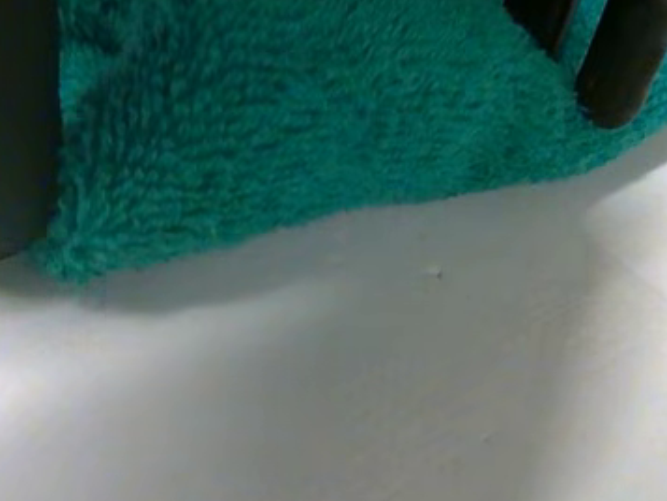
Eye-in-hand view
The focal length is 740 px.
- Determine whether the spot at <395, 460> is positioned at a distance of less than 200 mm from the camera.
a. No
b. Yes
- b. Yes
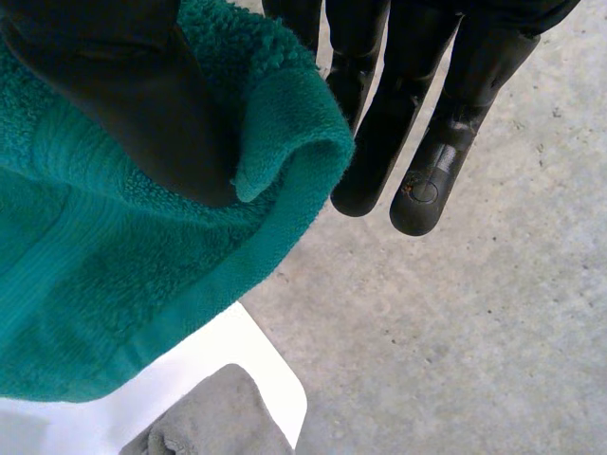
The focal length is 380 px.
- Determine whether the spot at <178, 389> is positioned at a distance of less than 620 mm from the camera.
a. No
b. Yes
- b. Yes
